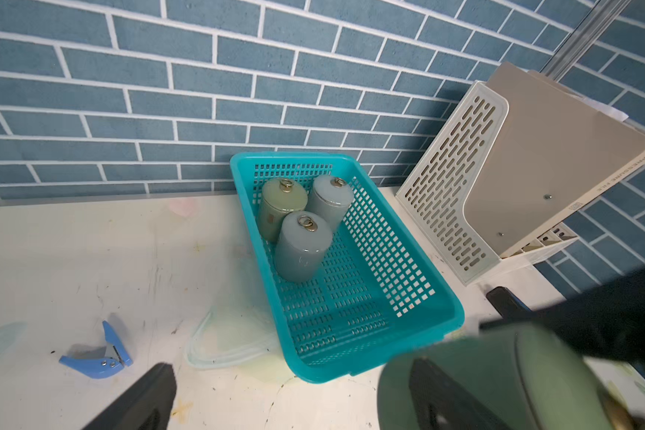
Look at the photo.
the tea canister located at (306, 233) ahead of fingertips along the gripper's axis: 26.5 centimeters.
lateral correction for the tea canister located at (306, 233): Right.
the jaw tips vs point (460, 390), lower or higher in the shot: Higher.
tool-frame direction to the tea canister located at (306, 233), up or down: Down.
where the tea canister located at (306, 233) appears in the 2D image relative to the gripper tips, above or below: Above.
